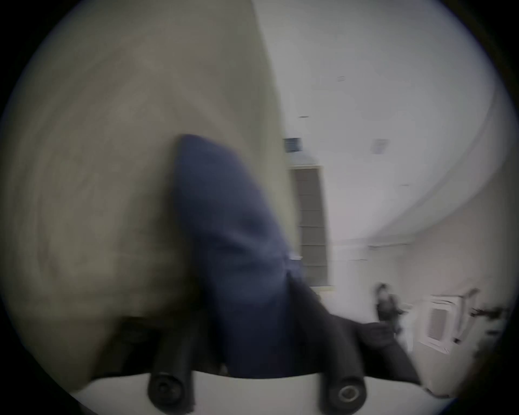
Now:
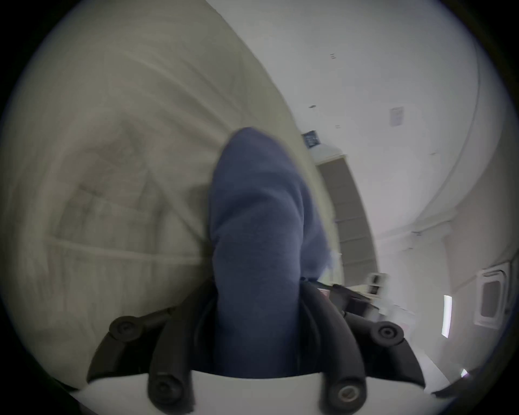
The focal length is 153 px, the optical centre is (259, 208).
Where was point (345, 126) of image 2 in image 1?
[328, 141]
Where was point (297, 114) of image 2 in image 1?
[288, 119]
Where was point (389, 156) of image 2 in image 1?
[362, 175]
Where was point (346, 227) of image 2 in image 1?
[308, 233]
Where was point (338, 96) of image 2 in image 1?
[331, 113]
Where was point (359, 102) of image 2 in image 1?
[349, 123]
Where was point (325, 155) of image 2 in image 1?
[302, 162]
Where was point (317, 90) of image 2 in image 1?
[314, 103]
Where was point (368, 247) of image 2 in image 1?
[325, 255]
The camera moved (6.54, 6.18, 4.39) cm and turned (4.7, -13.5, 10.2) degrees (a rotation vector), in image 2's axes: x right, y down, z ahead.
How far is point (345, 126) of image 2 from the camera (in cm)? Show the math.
In image 1: (328, 141)
Lens distortion: too large to triangulate
Depth ≈ 107.9 cm
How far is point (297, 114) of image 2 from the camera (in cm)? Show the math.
In image 1: (288, 119)
Lens distortion: too large to triangulate
Depth ≈ 102.1 cm
